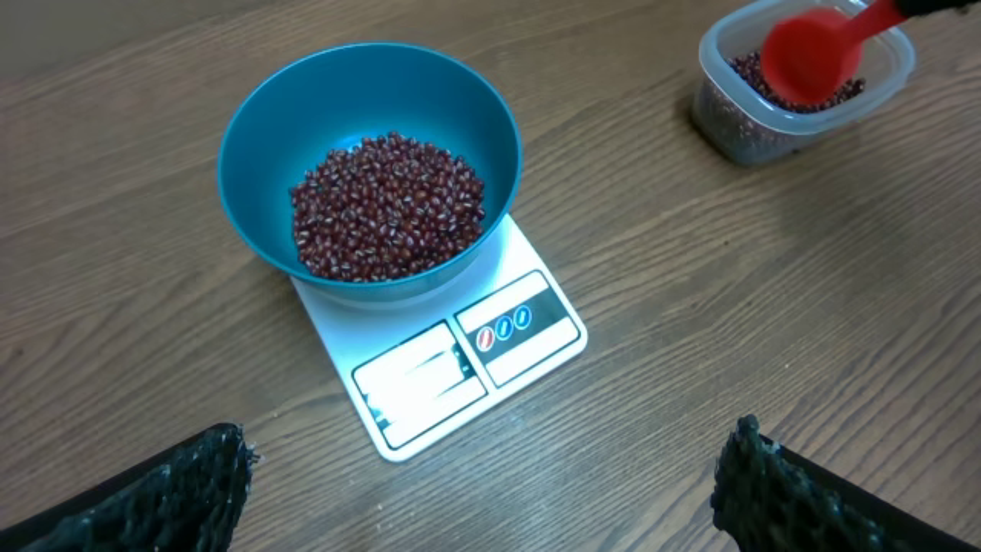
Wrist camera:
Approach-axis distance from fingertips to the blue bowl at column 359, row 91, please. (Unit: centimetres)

Approximately 28.1 centimetres

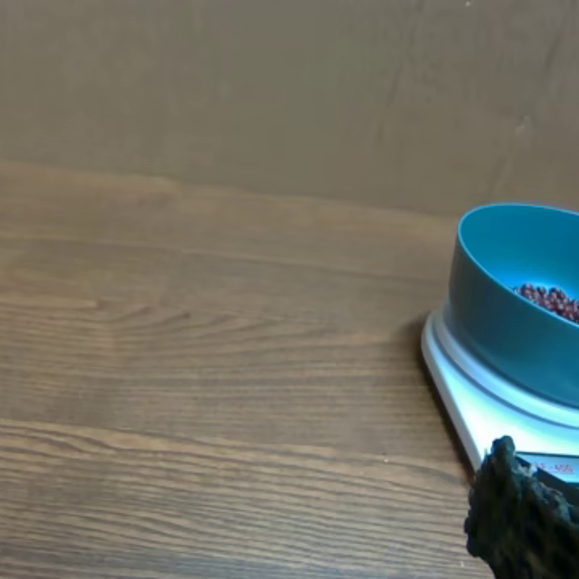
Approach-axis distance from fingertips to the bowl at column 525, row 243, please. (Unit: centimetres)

Approximately 30.0 centimetres

